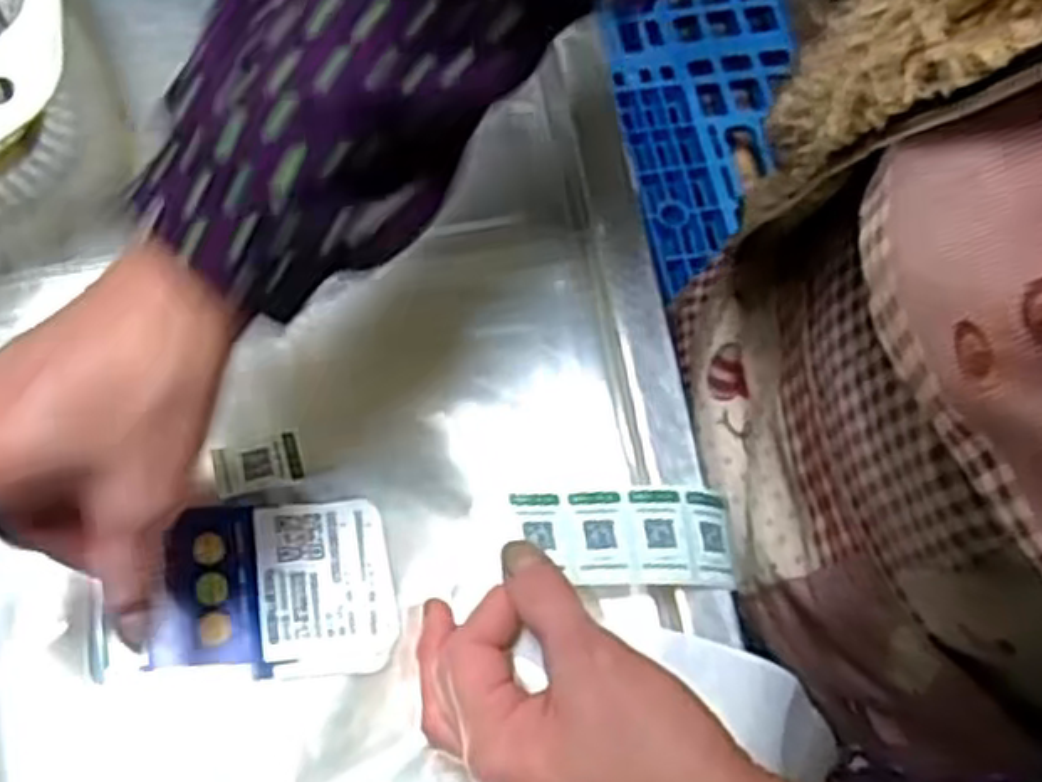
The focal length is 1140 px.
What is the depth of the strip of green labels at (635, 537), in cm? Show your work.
Opposite edges: (515, 537), (729, 538)
Physical span: about 8.0 cm
Apparent span = sqrt((729 - 515)^2 + (538 - 537)^2) = 214 px
Depth = focal length * physical span / apparent span = 1140 * 8.0 / 214 = 42.6 cm
